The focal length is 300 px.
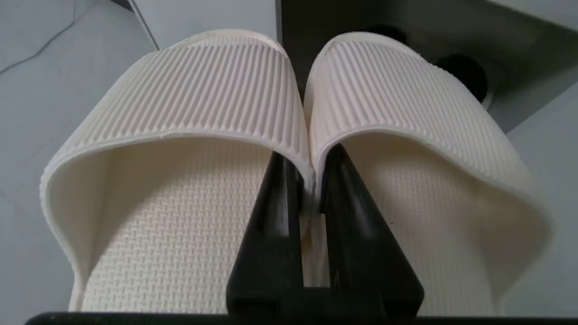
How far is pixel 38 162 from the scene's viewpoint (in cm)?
84.5

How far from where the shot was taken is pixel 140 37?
992 mm

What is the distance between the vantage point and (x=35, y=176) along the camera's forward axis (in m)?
0.83

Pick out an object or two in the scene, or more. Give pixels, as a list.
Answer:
- cream slippers (195, 107)

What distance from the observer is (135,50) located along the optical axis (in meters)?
0.98
